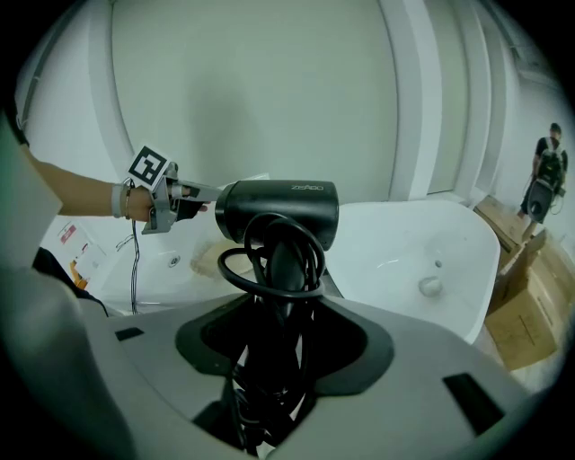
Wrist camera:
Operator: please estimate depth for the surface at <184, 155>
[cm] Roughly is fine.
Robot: 56
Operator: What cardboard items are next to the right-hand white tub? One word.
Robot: Boxes
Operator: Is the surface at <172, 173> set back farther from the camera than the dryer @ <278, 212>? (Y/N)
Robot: Y
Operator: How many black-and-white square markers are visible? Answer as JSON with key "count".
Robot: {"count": 1}
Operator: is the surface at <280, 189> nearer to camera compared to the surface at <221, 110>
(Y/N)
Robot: Y
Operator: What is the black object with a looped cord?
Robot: A hair dryer
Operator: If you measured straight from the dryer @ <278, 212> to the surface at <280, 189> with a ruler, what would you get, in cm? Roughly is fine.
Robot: 2
